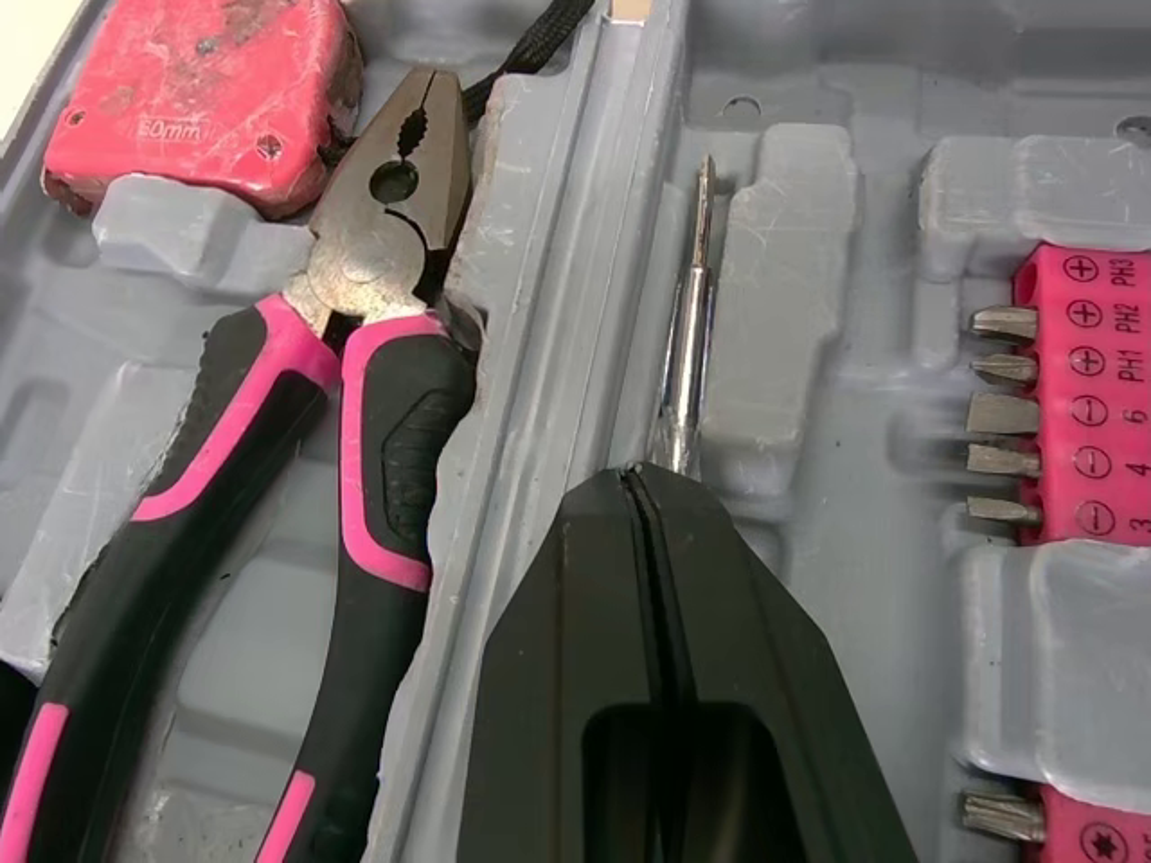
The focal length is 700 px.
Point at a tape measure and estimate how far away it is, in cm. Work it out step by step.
Position in the image: (200, 90)
Edge pixels: (63, 109), (356, 109)
Size in the image = 356 - 63 = 293 px
True size ≈ 6.1 cm
Distance = focal length · true size / size in the image = 700 · 6.1 / 293 = 14.6 cm
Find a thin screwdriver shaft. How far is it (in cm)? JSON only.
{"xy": [686, 351], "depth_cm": 11.3}
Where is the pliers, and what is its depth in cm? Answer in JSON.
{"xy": [362, 362], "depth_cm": 11.4}
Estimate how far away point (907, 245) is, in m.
0.119
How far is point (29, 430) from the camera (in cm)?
13.4
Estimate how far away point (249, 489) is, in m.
0.119
